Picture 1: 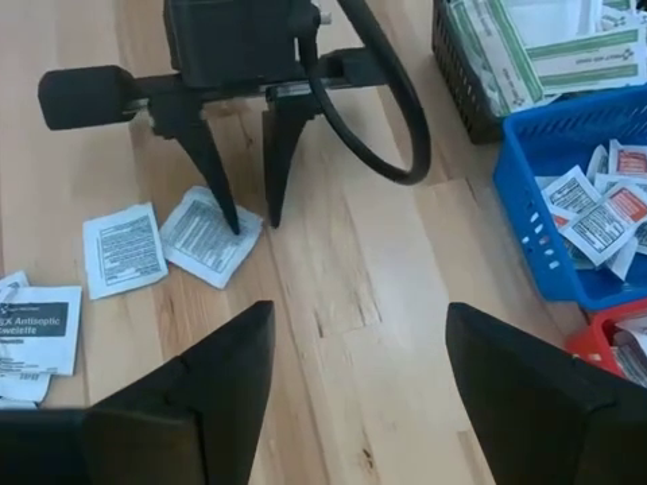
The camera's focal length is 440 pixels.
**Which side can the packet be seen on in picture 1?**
Right.

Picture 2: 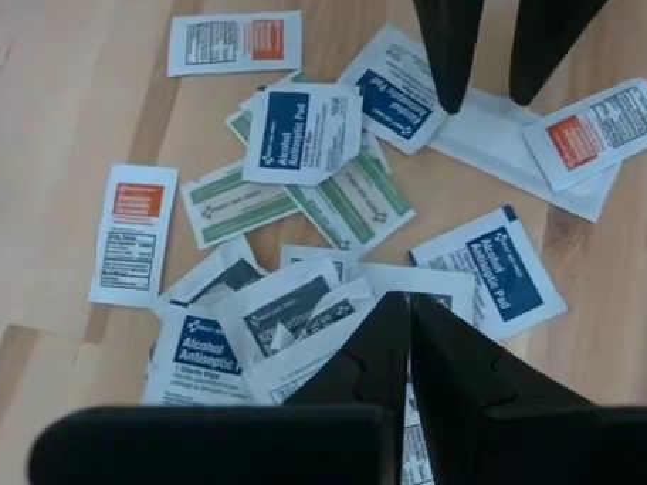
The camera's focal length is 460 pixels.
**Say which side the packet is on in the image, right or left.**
Left.

